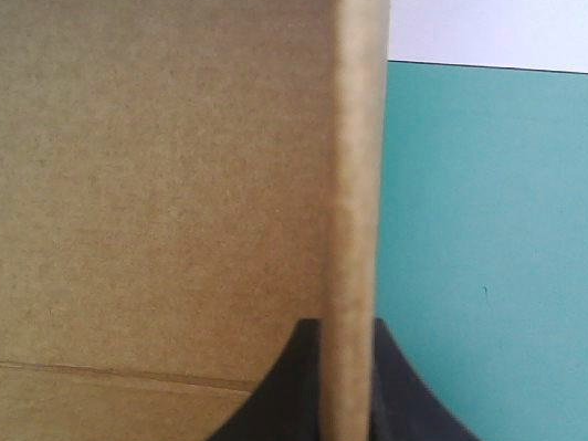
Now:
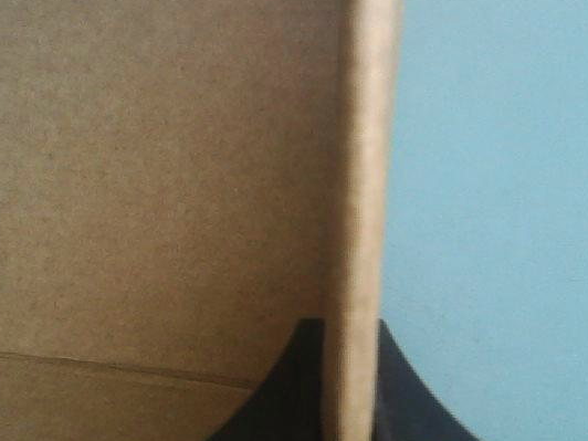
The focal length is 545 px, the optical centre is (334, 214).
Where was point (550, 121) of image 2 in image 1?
[434, 251]
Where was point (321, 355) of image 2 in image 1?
on the gripper
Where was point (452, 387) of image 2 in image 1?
out of view
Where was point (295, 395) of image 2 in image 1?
on the gripper
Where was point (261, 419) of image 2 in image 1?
on the gripper
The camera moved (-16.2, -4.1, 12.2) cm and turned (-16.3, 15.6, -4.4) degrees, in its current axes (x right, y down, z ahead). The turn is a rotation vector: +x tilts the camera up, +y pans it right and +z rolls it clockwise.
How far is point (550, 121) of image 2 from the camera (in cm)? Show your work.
In image 1: (434, 251)
Lens distortion: small
With the camera's turn undone = (434, 251) rotated by (16.3, -15.6, 4.4) degrees = (287, 96)
Parallax in x = 287 - 550 = -263 px
Pixels from centre = 287 - 334 = -47 px
Depth = (focal length · move right - pixels from centre · move ahead) / parallax = (545 · (-16.2) - (-47) · 12.2) / (-263) = (-8829 - (-573.4)) / (-263) = -8255.6 / (-263) = 31.4 cm
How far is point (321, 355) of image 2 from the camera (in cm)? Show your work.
In image 1: it moves with the camera, so can't triangulate
Depth by eye ≈ 9.9 cm
